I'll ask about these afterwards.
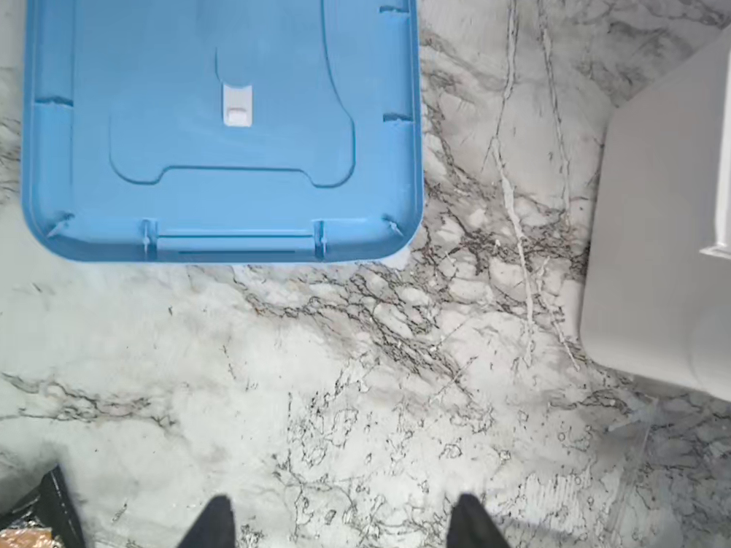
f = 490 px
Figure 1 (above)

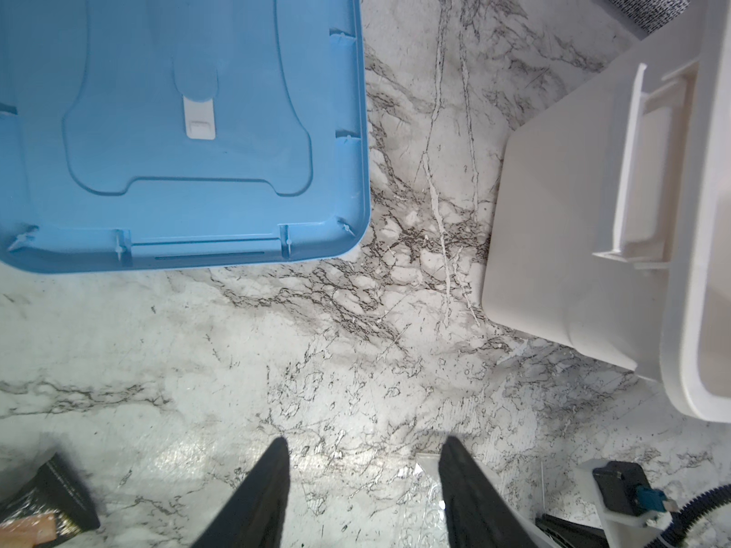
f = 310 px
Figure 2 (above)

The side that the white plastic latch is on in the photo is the left.
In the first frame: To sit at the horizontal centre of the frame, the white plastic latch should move right.
